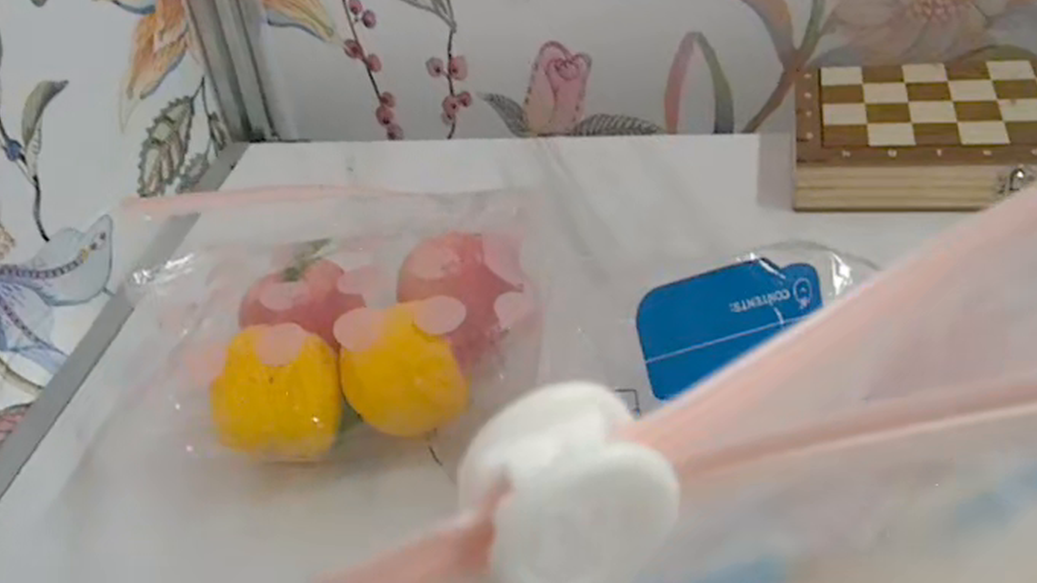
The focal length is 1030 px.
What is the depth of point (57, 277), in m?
0.66
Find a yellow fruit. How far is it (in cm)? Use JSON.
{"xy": [279, 404], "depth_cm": 46.8}
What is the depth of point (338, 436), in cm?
48.8
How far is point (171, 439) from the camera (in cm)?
53.9
